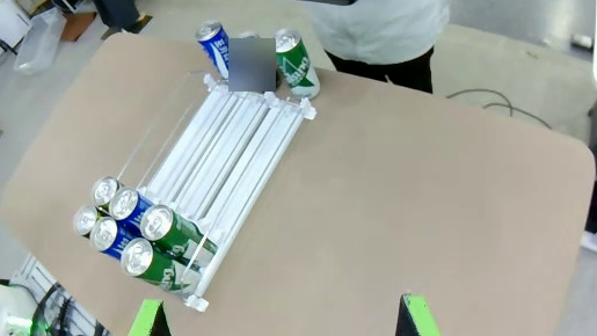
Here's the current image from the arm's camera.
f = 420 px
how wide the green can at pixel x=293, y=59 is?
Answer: 4.9 cm
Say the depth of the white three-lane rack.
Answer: 72.2 cm
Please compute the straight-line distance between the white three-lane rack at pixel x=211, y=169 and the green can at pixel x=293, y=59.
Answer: 23.5 cm
